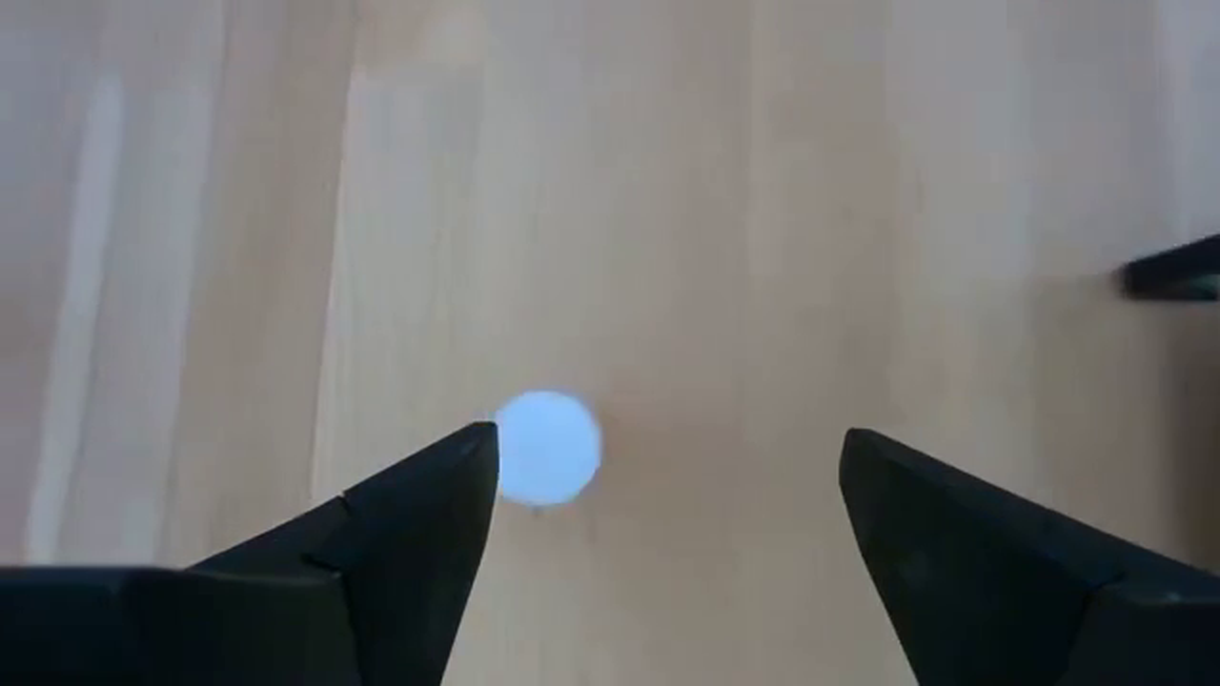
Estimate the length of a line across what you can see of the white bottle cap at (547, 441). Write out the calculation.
Physical size ≈ 2.5 cm
Endpoints: (541, 390), (556, 503)
Size in pixels = √((556 - 541)² + (503 - 390)²) = 114 px
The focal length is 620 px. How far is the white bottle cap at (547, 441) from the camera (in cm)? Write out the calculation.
Depth = focal length · physical size / size in pixels = 620 · 2.5 / 114 = 13.6 cm
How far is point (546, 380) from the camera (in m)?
0.20
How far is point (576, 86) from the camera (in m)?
0.21
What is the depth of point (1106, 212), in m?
0.20
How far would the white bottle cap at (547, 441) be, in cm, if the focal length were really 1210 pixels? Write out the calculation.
Depth = focal length · physical size / size in pixels = 1210 · 2.5 / 114 = 26.5 cm
